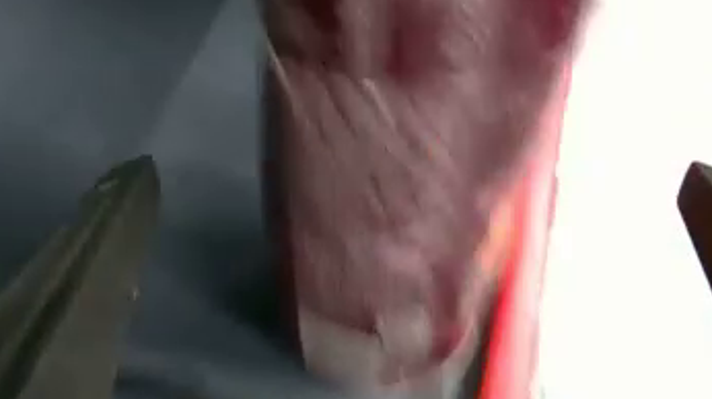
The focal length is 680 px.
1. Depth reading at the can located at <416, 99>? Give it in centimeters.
13.4 centimetres
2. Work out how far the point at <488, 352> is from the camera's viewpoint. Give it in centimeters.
22.3 centimetres
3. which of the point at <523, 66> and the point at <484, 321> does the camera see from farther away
the point at <484, 321>
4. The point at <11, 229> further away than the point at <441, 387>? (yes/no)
yes
